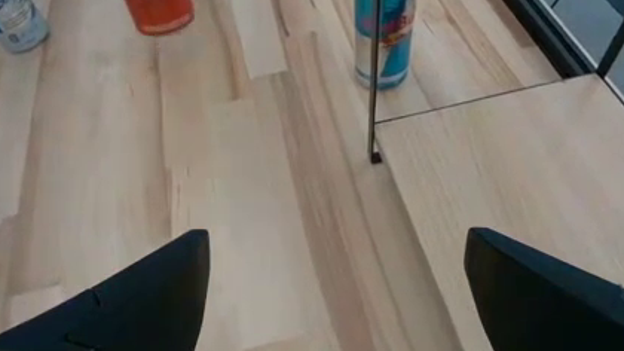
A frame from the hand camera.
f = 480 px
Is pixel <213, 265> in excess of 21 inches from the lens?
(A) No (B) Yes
A
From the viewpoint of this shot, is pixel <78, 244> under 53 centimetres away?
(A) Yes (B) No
A
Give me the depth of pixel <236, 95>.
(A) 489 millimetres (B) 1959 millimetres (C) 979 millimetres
A
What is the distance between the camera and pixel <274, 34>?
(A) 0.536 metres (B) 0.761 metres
A
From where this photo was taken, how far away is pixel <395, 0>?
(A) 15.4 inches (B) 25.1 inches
A
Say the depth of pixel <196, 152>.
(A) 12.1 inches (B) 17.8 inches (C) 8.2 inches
B
